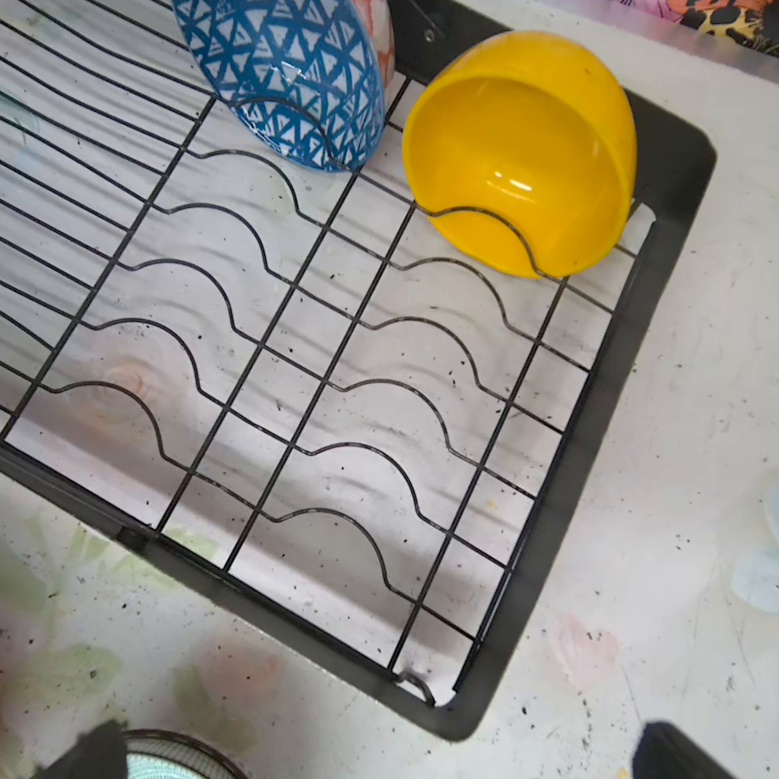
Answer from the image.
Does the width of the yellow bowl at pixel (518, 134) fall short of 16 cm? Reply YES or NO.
YES.

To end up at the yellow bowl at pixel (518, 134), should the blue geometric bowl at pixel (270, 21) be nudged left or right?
Right.

